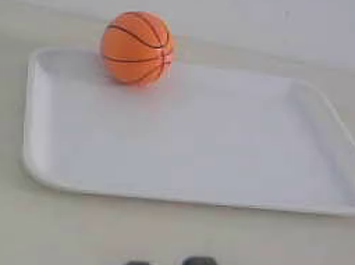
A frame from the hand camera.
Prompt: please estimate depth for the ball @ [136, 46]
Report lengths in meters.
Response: 0.530 meters

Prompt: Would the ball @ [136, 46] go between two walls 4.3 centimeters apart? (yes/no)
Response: no

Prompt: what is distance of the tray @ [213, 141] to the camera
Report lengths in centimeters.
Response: 52.2 centimeters

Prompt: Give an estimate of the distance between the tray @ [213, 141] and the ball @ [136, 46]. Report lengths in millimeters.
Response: 94 millimeters

